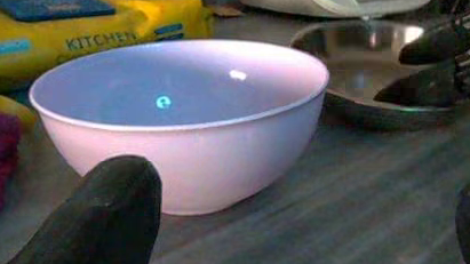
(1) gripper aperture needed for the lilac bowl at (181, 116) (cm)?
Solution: My estimate is 11.7 centimeters.
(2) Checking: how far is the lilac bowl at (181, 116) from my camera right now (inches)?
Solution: 11.1 inches.
